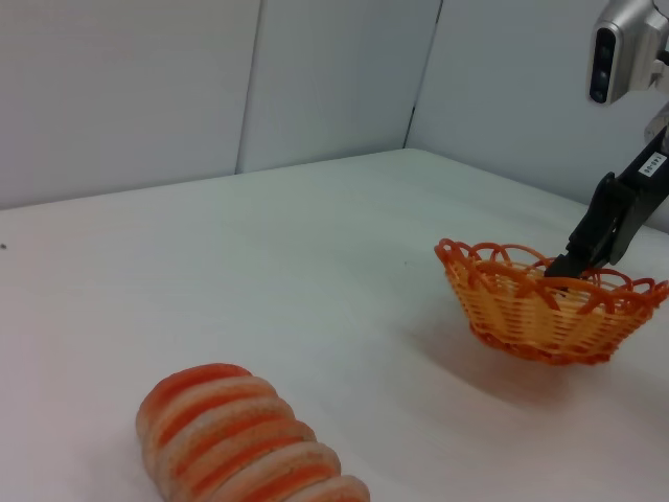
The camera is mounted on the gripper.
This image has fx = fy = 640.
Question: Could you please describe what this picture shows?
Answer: A black robotic gripper holds an orange woven basket above a white table, with a ridged orange-and-cream object in the foreground and pale panels behind.

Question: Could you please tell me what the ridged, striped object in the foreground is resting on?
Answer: It is resting on the white table.

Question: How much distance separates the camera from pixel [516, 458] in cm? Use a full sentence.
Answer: The distance from the camera to pixel [516, 458] is 32.3 centimetres.

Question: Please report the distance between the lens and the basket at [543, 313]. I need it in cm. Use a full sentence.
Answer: The basket at [543, 313] lies at roughly 35.3 centimetres from the camera.

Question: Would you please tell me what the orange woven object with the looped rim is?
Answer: A basket

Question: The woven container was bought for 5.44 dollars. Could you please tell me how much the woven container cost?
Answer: 5.44 dollars

